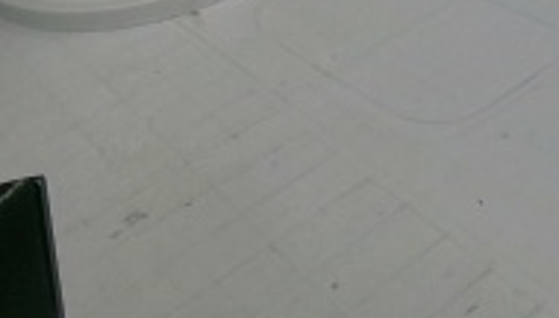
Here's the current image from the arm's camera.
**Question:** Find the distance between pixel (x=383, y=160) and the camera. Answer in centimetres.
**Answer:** 25.4 centimetres

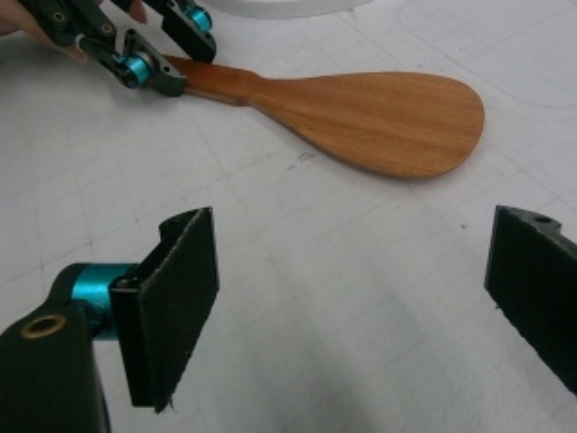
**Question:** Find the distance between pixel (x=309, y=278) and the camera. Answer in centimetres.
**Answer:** 16.0 centimetres

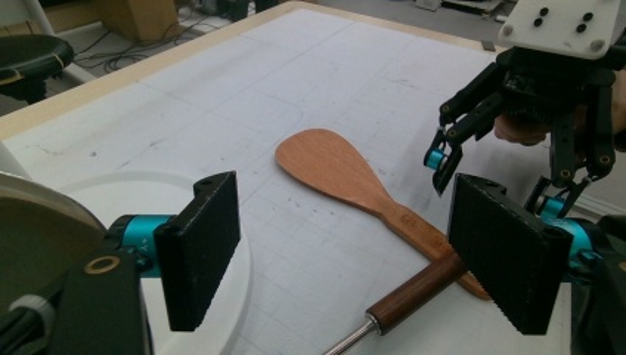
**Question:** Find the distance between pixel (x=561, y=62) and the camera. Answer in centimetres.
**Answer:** 20.6 centimetres

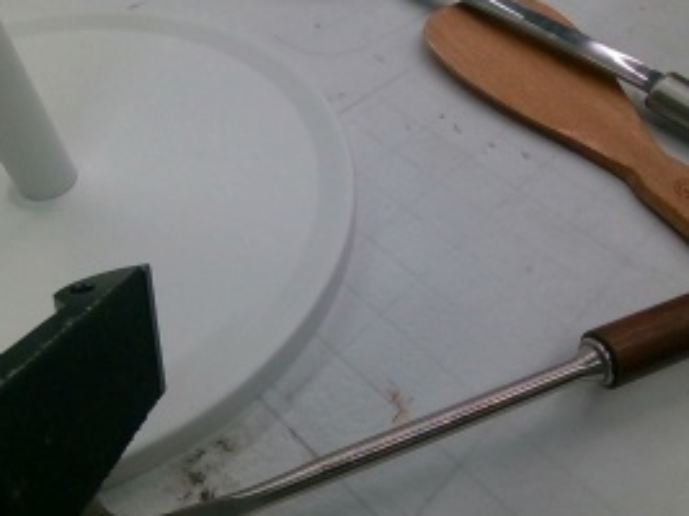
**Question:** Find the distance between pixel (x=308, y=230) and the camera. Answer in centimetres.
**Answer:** 18.6 centimetres

